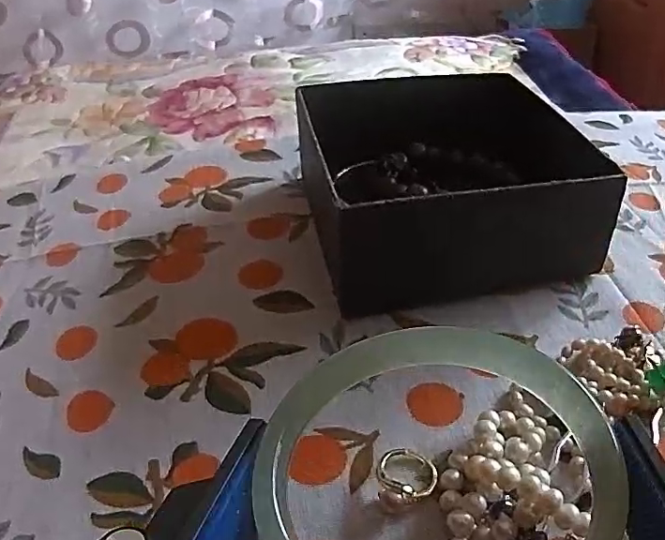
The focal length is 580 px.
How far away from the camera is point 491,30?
81.71 inches

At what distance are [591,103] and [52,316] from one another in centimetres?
113.9

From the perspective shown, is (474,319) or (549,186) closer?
(549,186)

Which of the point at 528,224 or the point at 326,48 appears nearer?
the point at 528,224

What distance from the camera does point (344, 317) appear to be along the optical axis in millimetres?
241

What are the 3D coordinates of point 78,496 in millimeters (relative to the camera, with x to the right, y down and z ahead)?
(-94, 78, 181)

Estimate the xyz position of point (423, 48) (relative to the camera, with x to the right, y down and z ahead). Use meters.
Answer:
(0.206, -0.541, 1.321)

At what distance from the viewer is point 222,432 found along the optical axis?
0.202 metres

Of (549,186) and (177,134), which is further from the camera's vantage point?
(177,134)

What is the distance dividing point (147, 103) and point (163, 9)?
946 mm

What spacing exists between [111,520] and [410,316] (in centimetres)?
14.5

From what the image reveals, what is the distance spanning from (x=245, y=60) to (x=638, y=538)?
4.429ft

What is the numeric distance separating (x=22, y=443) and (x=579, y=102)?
1.186 m

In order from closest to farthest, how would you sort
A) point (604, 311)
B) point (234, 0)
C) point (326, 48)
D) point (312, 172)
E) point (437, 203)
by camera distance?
1. point (437, 203)
2. point (604, 311)
3. point (312, 172)
4. point (326, 48)
5. point (234, 0)

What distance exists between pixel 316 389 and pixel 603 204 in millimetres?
170

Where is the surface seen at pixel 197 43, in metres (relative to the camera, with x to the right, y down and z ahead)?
(-0.519, -0.814, 1.962)

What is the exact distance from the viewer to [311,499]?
0.587 feet

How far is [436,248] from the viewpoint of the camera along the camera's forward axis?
0.224 m

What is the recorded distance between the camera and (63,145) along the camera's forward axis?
39.08 inches

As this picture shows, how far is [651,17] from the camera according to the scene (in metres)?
1.462

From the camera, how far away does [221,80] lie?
120.4 centimetres

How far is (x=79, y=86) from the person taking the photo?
1.200 meters

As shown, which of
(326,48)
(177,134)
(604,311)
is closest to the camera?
(604,311)
